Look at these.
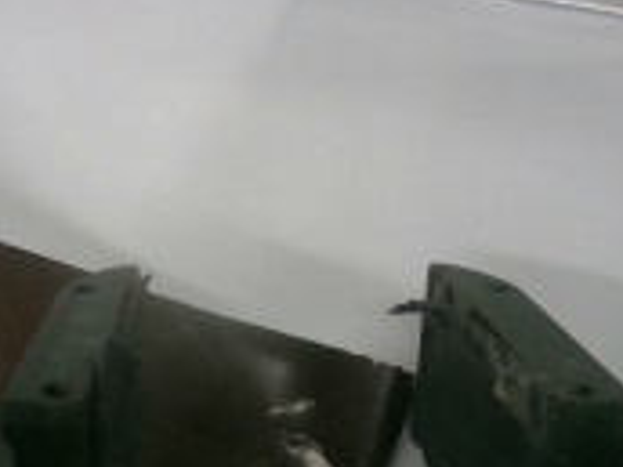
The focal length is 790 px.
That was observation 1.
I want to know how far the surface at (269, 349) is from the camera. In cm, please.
about 11.4 centimetres
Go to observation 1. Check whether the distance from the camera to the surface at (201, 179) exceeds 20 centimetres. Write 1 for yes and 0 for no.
0
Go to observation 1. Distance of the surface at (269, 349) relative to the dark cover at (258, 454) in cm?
about 1.5 centimetres
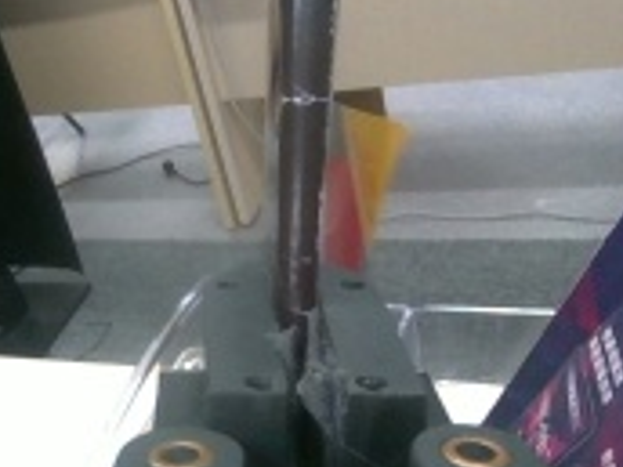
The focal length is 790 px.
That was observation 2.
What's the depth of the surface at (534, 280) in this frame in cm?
about 151.1 centimetres
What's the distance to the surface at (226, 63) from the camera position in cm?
about 164.3 centimetres
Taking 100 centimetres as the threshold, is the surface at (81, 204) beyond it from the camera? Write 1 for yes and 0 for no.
1
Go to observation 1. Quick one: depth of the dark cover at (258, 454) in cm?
about 10.8 centimetres
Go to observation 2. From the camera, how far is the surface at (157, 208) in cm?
about 198.5 centimetres
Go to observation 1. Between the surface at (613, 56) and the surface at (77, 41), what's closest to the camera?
the surface at (613, 56)
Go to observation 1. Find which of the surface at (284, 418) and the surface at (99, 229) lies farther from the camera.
the surface at (99, 229)
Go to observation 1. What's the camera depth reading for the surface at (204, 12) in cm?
about 14.5 centimetres
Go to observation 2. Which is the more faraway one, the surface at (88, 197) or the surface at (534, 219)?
the surface at (88, 197)
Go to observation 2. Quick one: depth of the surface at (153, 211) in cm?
about 197.5 centimetres
